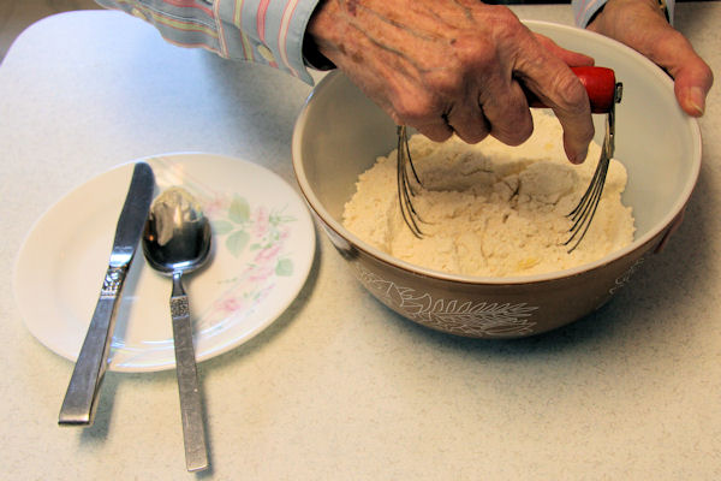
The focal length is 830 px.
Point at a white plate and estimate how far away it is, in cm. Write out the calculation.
Pixel: (213, 291)
Opposite edges: (16, 294), (314, 231)
Apparent span = sqrt((314 - 16)^2 + (294 - 231)^2) = 305 px
Real span: about 21.9 cm
Depth = focal length * real span / apparent span = 830 * 21.9 / 305 = 59.6 cm
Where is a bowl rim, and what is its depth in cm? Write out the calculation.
Pixel: (507, 279)
Opposite edges: (309, 203), (698, 167)
Apparent span = sqrt((698 - 309)^2 + (203 - 167)^2) = 391 px
Real span: about 23.4 cm
Depth = focal length * real span / apparent span = 830 * 23.4 / 391 = 49.7 cm
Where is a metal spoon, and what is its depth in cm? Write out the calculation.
Pixel: (174, 260)
Opposite edges: (172, 188), (196, 469)
Apparent span = sqrt((196 - 172)^2 + (469 - 188)^2) = 282 px
Real span: about 20.1 cm
Depth = focal length * real span / apparent span = 830 * 20.1 / 282 = 59.2 cm
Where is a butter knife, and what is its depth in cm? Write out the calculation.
Pixel: (108, 304)
Opposite edges: (72, 425), (147, 165)
Apparent span = sqrt((147 - 72)^2 + (425 - 165)^2) = 271 px
Real span: about 17.7 cm
Depth = focal length * real span / apparent span = 830 * 17.7 / 271 = 54.2 cm
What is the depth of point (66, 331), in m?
0.559
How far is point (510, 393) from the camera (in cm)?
53.0
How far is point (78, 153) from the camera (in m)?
0.710
